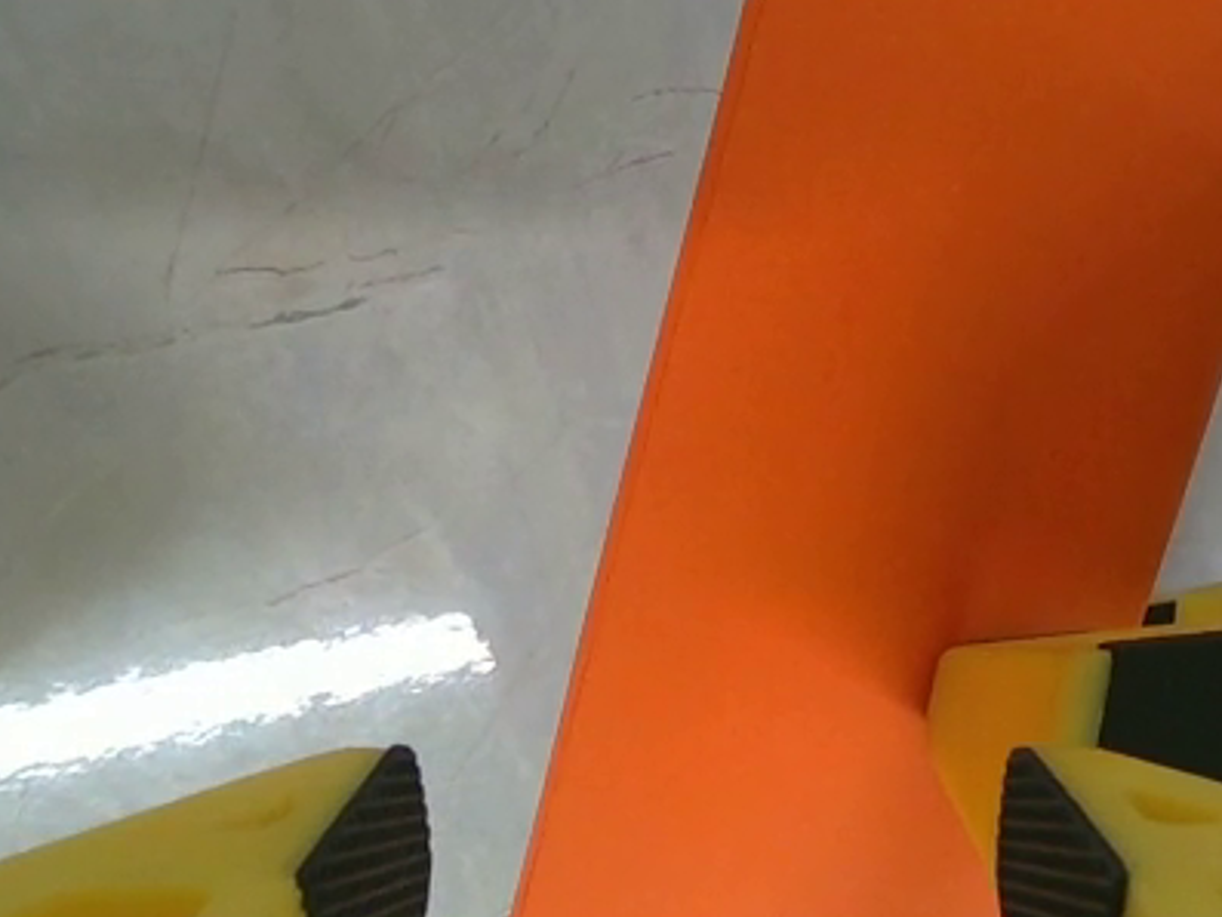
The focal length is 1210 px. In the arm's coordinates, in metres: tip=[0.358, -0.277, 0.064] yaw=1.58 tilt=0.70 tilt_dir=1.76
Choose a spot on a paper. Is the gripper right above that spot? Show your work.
Paper: pixel (964, 444)
Where the gripper would land: (438, 587)
Error right in the picture ≈ 0.080 m
Error up in the picture ≈ -0.006 m (measured parallel to the ground, though from here the point appears above the landing spot)
Picture right, in the arm's axes = (cos(yaw), sin(yaw)) = (cos(1.58), sin(1.58)) = (-0.009, 1.000)
Picture up, in the arm's axes = (-sin(yaw), cos(yaw)) = (-1.000, -0.009)
Move = error right × picture right + error up × picture up = 0.080 × (-0.009, 1.000) + (-0.006) × (-1.000, -0.009) = (0.005, 0.080) m
Goal = tip + move = (0.358, -0.277) + (0.005, 0.080) = (0.363, -0.197) m
Distance to move = √(0.005² + 0.080²) = 0.080 m
Lined up (within 0.02 m)? 0.080 ≥ 0.02, so no
